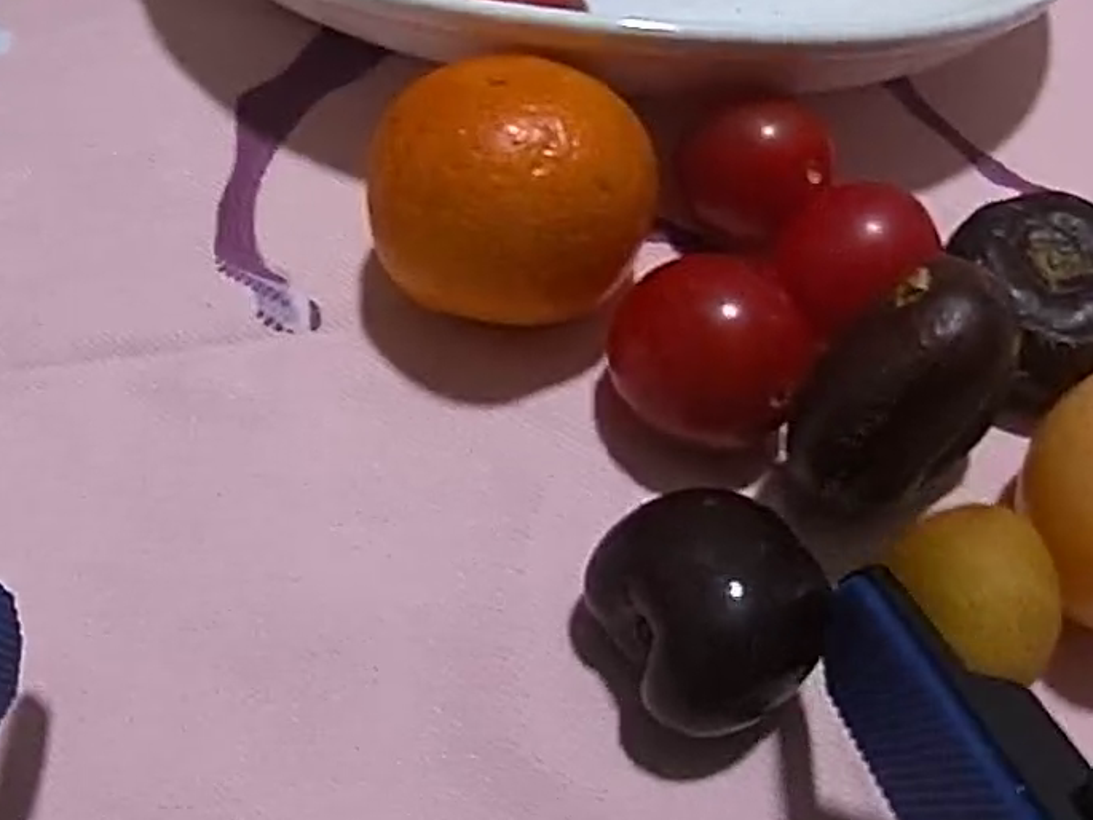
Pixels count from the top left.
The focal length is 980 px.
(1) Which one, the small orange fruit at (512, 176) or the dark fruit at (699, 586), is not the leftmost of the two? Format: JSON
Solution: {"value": "the dark fruit"}
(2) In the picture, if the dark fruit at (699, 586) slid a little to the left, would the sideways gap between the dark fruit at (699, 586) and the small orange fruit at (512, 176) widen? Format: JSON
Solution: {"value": "no"}
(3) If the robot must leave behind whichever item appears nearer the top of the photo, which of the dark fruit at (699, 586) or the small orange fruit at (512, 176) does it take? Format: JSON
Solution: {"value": "the dark fruit"}
